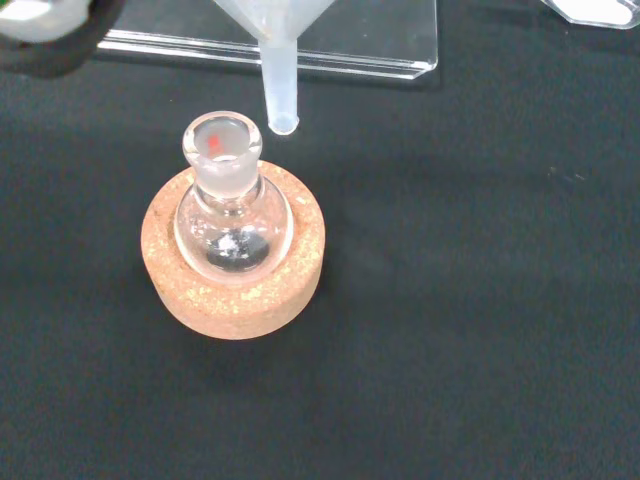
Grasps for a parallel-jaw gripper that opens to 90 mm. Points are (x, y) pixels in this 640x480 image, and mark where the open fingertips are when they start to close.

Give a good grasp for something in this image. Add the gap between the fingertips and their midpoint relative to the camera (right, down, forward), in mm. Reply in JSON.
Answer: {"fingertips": [[166, 173], [284, 165]], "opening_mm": 46, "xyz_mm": [-38, -28, 239]}

